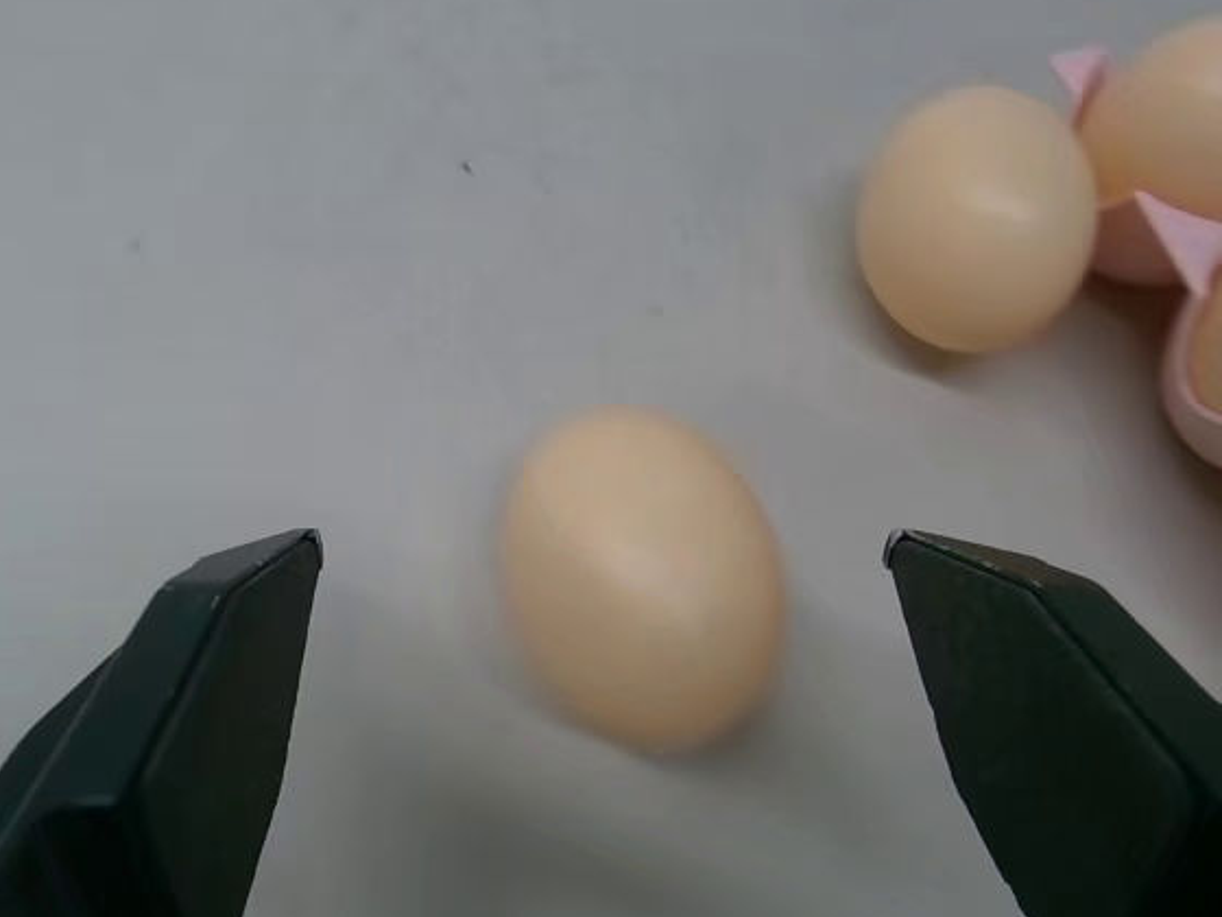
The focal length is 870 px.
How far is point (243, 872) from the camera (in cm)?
7.5
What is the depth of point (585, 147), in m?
0.177
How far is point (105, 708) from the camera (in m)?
0.064
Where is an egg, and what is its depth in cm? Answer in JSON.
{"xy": [638, 546], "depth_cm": 10.9}
